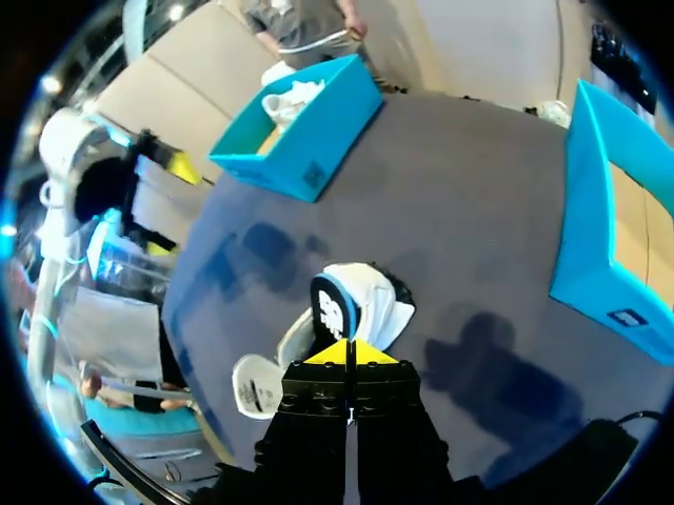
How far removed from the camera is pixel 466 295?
24.7 centimetres

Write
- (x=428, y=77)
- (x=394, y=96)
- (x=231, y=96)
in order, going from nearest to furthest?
1. (x=394, y=96)
2. (x=428, y=77)
3. (x=231, y=96)

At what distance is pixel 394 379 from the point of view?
0.066 m

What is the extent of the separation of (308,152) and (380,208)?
15.6 centimetres

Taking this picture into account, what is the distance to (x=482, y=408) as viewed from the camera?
0.623 ft

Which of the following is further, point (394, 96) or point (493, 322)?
point (394, 96)

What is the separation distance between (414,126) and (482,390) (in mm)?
445

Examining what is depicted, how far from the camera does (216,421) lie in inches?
14.47

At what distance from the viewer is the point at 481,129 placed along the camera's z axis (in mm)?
294

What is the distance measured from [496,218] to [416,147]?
0.186m

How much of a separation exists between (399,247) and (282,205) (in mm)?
275

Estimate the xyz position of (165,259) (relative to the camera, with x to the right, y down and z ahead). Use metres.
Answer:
(-1.785, 0.006, 1.577)

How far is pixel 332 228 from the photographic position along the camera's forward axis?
36.7 cm

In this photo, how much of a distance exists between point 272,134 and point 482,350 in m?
0.756

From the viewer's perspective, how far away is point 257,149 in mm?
593

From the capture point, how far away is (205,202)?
0.689 metres

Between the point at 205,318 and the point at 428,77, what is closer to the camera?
the point at 205,318

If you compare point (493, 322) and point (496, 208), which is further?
point (496, 208)

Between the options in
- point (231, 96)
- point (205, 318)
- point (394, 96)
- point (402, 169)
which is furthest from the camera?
point (231, 96)

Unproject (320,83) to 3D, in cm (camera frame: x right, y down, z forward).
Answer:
(-7.2, -40.5, 39.2)

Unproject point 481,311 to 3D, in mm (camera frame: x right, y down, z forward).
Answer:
(158, 65, 232)

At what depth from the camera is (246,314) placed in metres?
0.404

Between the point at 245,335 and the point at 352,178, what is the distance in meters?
0.366
